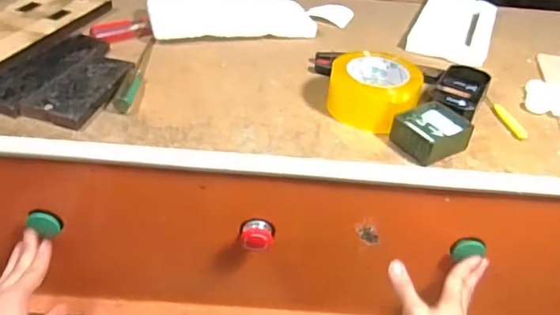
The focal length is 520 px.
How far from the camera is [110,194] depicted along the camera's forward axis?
2.289 feet

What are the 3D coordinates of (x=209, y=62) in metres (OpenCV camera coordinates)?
(-0.102, -0.137, 0.754)

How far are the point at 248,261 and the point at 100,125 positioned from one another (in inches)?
9.86

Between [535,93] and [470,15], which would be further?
[470,15]

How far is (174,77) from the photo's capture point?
2.336 ft

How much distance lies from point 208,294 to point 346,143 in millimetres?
283

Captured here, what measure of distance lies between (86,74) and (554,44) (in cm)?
78.2

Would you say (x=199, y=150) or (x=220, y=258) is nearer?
(x=199, y=150)

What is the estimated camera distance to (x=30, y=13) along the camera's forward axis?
791 millimetres

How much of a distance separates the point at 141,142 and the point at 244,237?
0.16 m

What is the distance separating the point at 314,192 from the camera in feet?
2.02

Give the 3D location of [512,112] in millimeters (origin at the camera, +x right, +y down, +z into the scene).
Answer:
(322, -62, 723)

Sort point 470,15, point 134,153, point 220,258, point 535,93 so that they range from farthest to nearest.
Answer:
point 470,15 → point 535,93 → point 220,258 → point 134,153

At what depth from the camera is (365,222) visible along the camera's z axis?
24.55 inches

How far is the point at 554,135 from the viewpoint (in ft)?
2.20

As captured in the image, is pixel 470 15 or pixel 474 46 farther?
pixel 470 15

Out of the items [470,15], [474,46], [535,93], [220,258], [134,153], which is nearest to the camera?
[134,153]

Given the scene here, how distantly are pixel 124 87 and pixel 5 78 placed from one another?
0.476 feet

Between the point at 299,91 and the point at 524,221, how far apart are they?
329 millimetres

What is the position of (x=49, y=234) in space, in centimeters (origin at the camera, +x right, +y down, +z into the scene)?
(-28.0, 9.4, 63.4)

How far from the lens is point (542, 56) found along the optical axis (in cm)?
86.3

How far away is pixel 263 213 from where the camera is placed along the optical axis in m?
0.64

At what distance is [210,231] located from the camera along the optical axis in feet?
2.15
